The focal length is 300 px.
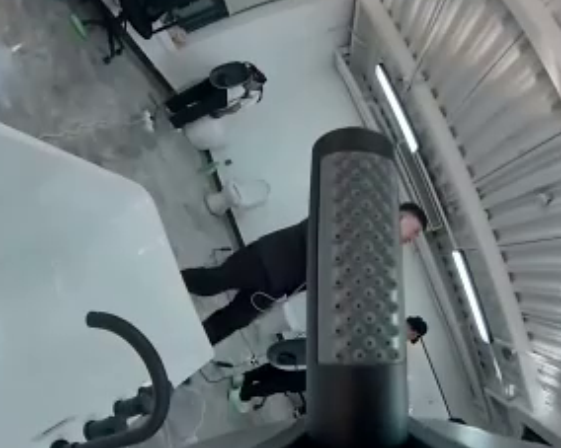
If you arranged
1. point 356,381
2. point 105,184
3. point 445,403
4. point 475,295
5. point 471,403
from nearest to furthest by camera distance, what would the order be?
point 356,381
point 105,184
point 445,403
point 475,295
point 471,403

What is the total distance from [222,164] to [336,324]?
4.831m

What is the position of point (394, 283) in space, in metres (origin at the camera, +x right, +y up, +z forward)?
(0.032, -0.017, 0.080)

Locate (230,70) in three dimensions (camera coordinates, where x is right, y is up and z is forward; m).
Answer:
(-0.676, 1.930, 3.733)

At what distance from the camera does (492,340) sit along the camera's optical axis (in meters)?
2.610

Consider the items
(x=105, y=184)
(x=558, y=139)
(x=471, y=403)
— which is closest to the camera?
(x=105, y=184)

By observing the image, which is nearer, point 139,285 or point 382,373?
point 382,373

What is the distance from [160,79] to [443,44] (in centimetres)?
342.0

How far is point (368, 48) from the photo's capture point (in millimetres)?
3859

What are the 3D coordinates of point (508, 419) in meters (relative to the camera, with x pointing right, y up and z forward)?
(3.014, -2.627, 2.723)

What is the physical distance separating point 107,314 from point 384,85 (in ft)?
12.017

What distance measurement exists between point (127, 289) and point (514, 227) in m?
2.933

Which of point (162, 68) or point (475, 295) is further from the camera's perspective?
point (162, 68)

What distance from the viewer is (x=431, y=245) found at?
12.872 feet

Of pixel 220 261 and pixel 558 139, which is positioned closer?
pixel 558 139

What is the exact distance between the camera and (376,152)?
94 mm

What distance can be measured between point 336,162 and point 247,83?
4.045 m

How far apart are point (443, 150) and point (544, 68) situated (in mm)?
1456

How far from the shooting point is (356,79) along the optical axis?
4.503m

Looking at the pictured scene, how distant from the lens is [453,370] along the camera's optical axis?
11.933ft

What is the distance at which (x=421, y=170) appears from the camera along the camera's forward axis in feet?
11.356

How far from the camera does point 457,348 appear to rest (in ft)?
11.895

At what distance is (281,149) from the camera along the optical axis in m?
4.610
